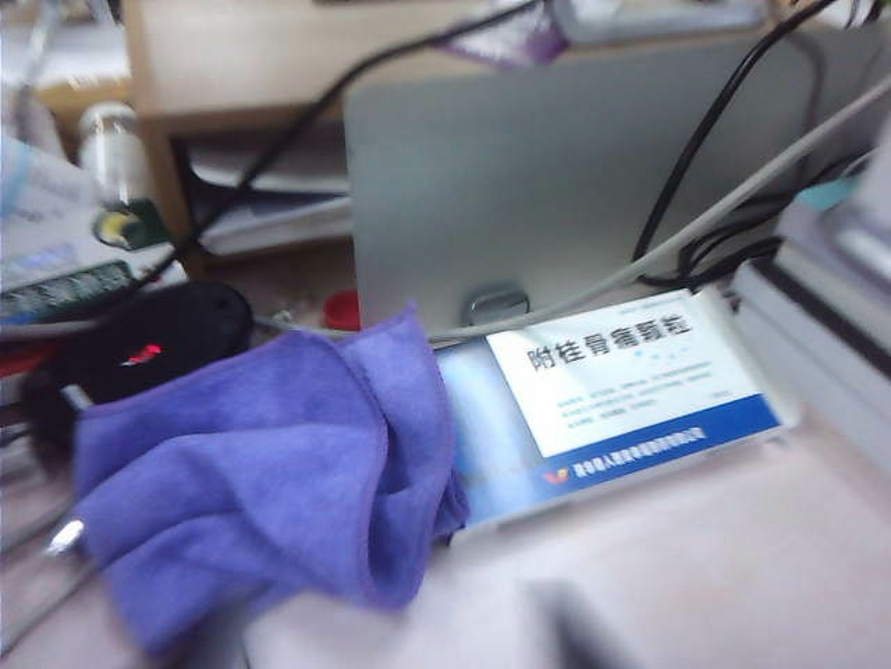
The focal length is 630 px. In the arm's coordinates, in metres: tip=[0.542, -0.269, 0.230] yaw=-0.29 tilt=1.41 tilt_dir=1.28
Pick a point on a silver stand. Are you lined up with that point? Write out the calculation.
Silver stand: at (557, 183)
Spot straight below the gripper: below the image
Offset right in the image ≈ 0.063 m
Offset up in the image ≈ 0.284 m
Image right, in the arm's axes = (cos(yaw), sin(yaw)) = (cos(-0.29), sin(-0.29)) = (0.958, -0.286)
Image up, in the arm's axes = (-sin(yaw), cos(yaw)) = (0.286, 0.958)
Move = offset right × image right + offset up × image up = 0.063 × (0.958, -0.286) + 0.284 × (0.286, 0.958) = (0.142, 0.254) m
Target = tip + move = (0.542, -0.269) + (0.142, 0.254) = (0.684, -0.015) m
Distance to move = √(0.142² + 0.254²) = 0.291 m
Lined up (within 0.02 m)? 0.291 ≥ 0.02, so no
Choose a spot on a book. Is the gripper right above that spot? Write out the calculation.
Book: at (627, 378)
Spot straight below the gripper: below the image
Offset right in the image ≈ 0.098 m
Offset up in the image ≈ 0.202 m
Image right, in the arm's axes = (cos(yaw), sin(yaw)) = (cos(-0.29), sin(-0.29)) = (0.958, -0.286)
Image up, in the arm's axes = (-sin(yaw), cos(yaw)) = (0.286, 0.958)
Move = offset right × image right + offset up × image up = 0.098 × (0.958, -0.286) + 0.202 × (0.286, 0.958) = (0.152, 0.165) m
Target = tip + move = (0.542, -0.269) + (0.152, 0.165) = (0.694, -0.104) m
Distance to move = √(0.152² + 0.165²) = 0.224 m
Lined up (within 0.02 m)? 0.224 ≥ 0.02, so no
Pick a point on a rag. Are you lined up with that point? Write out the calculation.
Rag: at (266, 475)
Spot straight below the gripper: below the image
Offset right in the image ≈ -0.072 m
Offset up in the image ≈ 0.122 m
Image right, in the arm's axes = (cos(yaw), sin(yaw)) = (cos(-0.29), sin(-0.29)) = (0.958, -0.286)
Image up, in the arm's axes = (-sin(yaw), cos(yaw)) = (0.286, 0.958)
Move = offset right × image right + offset up × image up = -0.072 × (0.958, -0.286) + 0.122 × (0.286, 0.958) = (-0.034, 0.137) m
Target = tip + move = (0.542, -0.269) + (-0.034, 0.137) = (0.508, -0.132) m
Distance to move = √((-0.034)² + 0.137²) = 0.141 m
Lined up (within 0.02 m)? 0.141 ≥ 0.02, so no
